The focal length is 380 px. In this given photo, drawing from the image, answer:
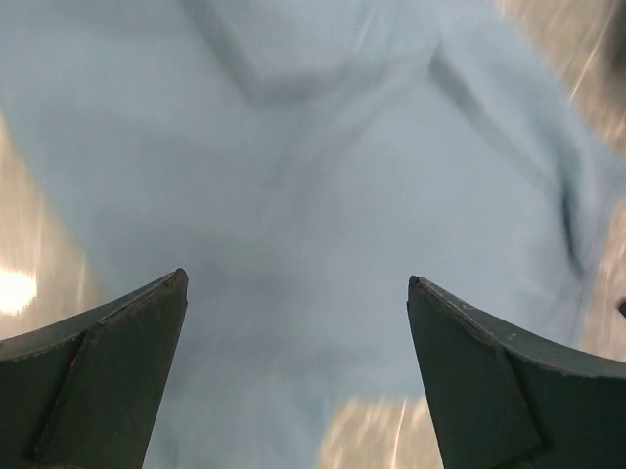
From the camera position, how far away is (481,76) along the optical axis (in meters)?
0.36

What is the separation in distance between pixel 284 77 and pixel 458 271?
249 mm

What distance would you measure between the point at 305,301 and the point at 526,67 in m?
0.34

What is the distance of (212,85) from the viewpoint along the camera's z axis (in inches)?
9.63

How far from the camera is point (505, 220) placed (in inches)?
16.14

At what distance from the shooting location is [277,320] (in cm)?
28.9

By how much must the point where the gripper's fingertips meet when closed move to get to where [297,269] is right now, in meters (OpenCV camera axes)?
(-0.005, 0.007, 0.143)

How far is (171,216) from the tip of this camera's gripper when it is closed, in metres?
0.13

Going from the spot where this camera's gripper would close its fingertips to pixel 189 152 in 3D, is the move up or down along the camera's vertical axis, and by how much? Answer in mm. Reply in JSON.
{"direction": "up", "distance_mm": 71}

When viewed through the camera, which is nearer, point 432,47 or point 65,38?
point 65,38

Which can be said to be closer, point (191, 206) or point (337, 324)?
point (191, 206)

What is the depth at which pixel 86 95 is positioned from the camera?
21.2cm

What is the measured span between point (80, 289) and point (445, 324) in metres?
0.21

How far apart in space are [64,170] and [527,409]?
238 millimetres

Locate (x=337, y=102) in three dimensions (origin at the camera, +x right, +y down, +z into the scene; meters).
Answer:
(0.020, -0.103, 0.291)

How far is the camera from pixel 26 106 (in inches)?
7.86

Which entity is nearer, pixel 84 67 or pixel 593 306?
pixel 84 67

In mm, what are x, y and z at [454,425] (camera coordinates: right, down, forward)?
(38, 50, 100)

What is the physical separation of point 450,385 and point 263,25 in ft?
0.81

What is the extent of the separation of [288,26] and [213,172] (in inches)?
4.53

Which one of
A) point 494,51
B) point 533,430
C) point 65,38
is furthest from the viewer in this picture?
point 494,51

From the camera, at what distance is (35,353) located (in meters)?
0.07

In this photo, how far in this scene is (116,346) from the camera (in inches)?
3.78

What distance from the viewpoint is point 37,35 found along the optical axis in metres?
0.20

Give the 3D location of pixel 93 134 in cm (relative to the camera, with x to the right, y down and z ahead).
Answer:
(-12.4, -5.8, 21.6)

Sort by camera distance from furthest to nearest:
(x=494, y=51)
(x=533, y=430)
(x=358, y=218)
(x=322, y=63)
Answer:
(x=494, y=51)
(x=358, y=218)
(x=322, y=63)
(x=533, y=430)

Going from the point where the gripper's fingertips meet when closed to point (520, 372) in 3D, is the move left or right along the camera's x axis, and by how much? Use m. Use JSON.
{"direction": "right", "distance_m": 0.043}
